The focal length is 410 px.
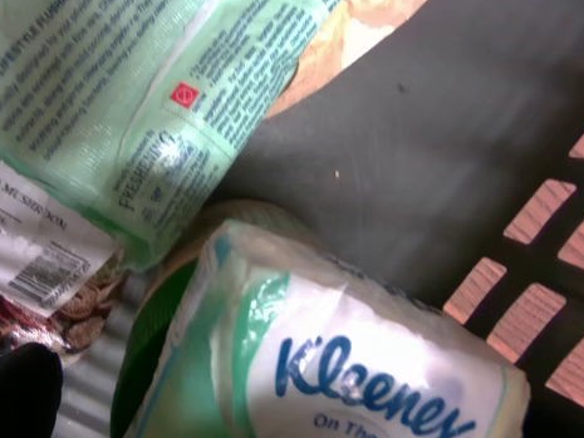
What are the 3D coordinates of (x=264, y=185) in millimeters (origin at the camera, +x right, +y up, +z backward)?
(-11, 13, -156)

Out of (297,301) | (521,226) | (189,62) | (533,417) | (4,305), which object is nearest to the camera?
(297,301)

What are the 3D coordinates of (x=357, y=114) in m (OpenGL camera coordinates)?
(0.024, 0.039, -0.156)

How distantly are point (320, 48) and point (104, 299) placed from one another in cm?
11.2

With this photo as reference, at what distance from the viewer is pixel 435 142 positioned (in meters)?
0.164

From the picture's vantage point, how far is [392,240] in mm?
170

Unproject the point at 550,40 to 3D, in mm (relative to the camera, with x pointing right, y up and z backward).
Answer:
(98, 68, -165)

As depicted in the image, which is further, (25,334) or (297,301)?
(25,334)

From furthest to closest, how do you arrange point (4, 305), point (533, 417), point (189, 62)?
point (4, 305)
point (189, 62)
point (533, 417)

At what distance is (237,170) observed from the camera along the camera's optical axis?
15.3cm

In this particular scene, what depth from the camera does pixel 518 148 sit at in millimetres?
169

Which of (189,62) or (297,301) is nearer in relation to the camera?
(297,301)

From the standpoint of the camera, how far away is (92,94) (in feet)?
0.273

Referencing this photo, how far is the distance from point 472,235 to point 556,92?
64mm

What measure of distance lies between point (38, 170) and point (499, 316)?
5.52 inches

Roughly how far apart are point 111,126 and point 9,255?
0.195ft

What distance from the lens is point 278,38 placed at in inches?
4.08

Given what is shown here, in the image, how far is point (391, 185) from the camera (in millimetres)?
165

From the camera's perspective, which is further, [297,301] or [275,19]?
[275,19]

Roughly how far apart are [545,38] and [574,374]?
123 mm

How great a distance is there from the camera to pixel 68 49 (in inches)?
3.16

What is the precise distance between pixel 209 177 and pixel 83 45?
4.0cm

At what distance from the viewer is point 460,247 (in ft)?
0.549
